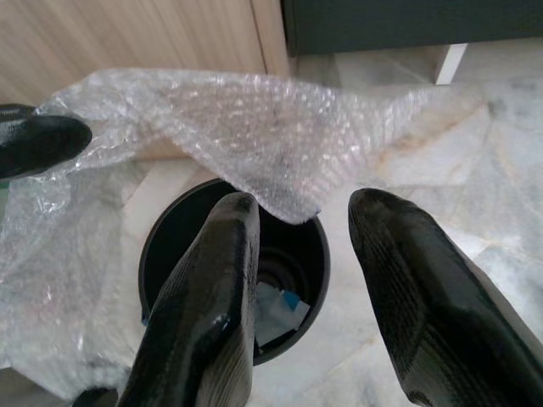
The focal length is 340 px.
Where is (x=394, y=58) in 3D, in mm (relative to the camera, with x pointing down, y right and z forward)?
(-405, 344, 956)

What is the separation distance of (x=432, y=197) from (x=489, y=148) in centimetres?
19.4

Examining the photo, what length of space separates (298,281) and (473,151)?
1.721 feet

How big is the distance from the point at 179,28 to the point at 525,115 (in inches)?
32.69

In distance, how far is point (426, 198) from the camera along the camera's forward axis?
2.622 ft

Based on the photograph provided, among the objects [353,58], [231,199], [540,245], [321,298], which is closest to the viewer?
[231,199]

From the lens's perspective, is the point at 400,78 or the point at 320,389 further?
the point at 400,78

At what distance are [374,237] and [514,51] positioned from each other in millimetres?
1112

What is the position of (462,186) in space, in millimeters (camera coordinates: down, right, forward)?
(-39, 446, 798)

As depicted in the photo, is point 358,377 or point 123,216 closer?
point 358,377

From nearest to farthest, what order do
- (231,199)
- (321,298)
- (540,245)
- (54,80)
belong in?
(231,199), (321,298), (54,80), (540,245)

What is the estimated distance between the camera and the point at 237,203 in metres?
0.09

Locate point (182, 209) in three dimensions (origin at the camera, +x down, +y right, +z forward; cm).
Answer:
(1.2, -15.1, 59.0)

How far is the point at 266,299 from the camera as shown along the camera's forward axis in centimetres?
74.1

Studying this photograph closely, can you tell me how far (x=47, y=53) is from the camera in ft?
1.83

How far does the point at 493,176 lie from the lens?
2.609 feet

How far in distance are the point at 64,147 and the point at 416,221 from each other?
205 mm

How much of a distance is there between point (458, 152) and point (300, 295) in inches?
20.23

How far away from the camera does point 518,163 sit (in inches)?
31.42

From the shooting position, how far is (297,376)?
2.249ft

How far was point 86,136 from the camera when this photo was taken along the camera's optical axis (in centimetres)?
21.0

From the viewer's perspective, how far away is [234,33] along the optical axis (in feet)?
1.65

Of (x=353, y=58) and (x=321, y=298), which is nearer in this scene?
(x=321, y=298)
